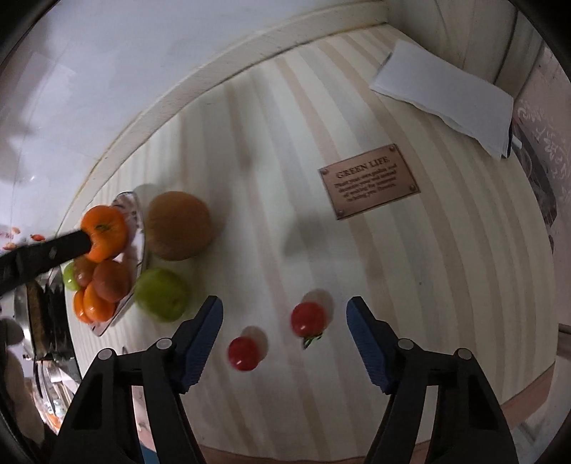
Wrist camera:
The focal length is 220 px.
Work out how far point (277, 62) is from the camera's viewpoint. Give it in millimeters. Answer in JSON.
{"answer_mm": 205}
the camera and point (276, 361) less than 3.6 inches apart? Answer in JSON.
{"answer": false}
